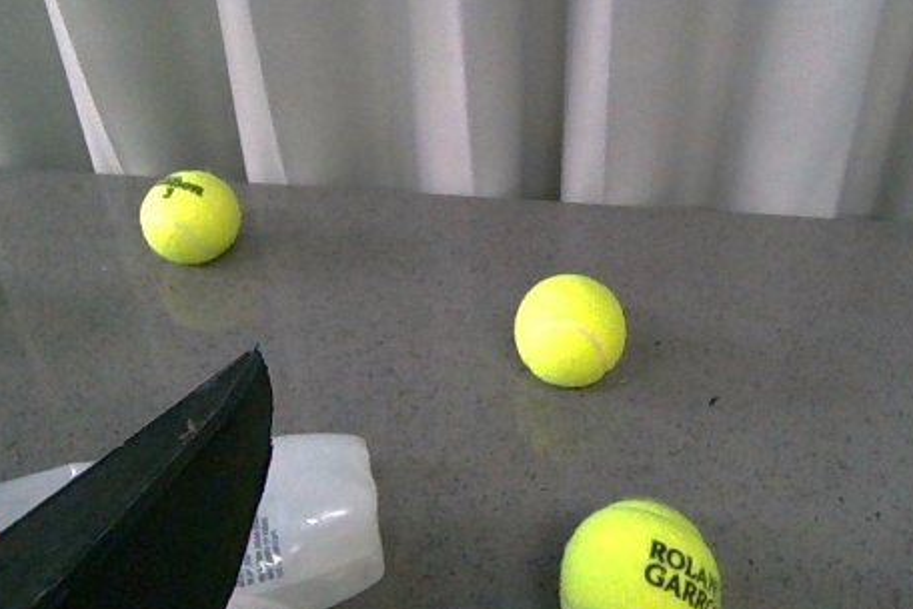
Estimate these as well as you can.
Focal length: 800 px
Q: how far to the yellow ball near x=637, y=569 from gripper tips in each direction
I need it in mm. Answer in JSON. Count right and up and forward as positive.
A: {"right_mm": 35, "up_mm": -206, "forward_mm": 117}
